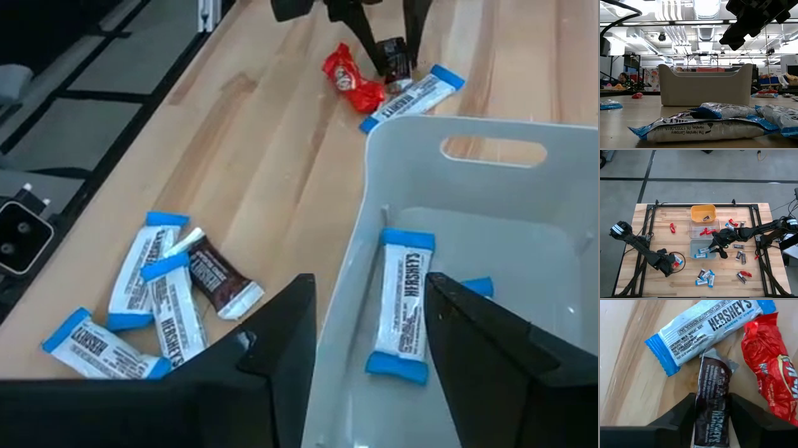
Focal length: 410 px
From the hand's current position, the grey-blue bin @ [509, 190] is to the right.
